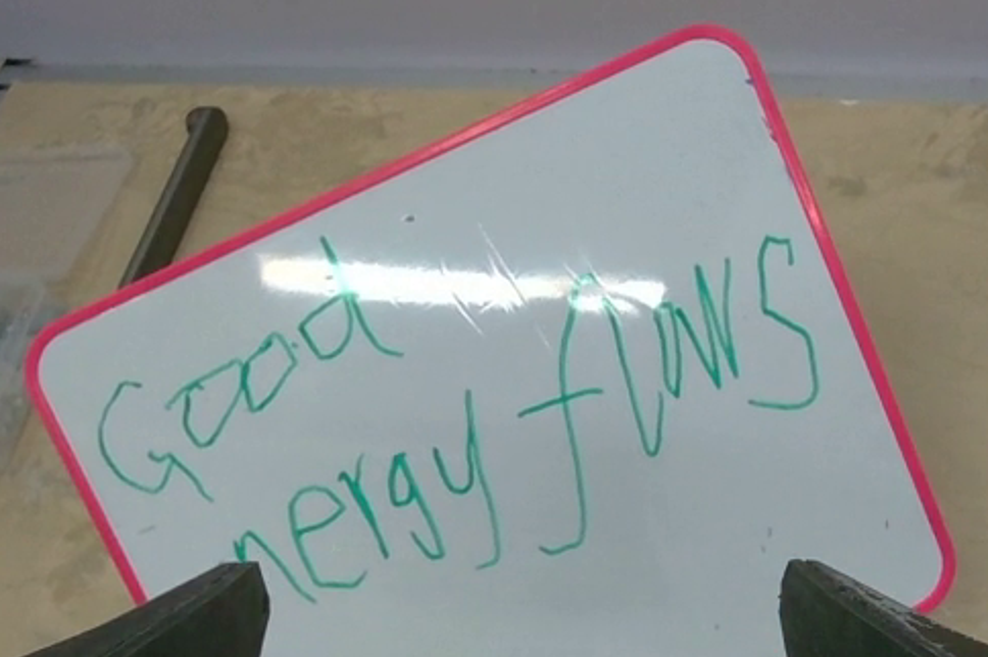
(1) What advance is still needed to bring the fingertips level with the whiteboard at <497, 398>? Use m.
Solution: around 0.197 m
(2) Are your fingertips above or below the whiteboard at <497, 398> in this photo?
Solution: below
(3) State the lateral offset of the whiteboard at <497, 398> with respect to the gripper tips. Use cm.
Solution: 1.2 cm left
